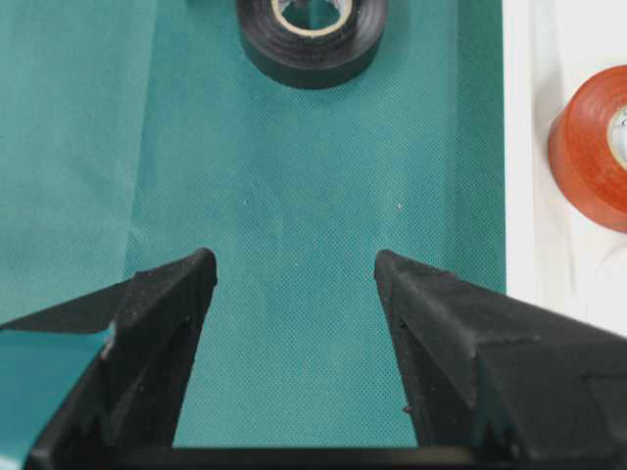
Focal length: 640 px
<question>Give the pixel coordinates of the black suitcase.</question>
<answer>I'd need a view that shows the black suitcase, and this one doesn't.</answer>
<question>How far from the camera would you say the red roll is?</question>
<answer>10.6 inches</answer>
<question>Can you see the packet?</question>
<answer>no</answer>
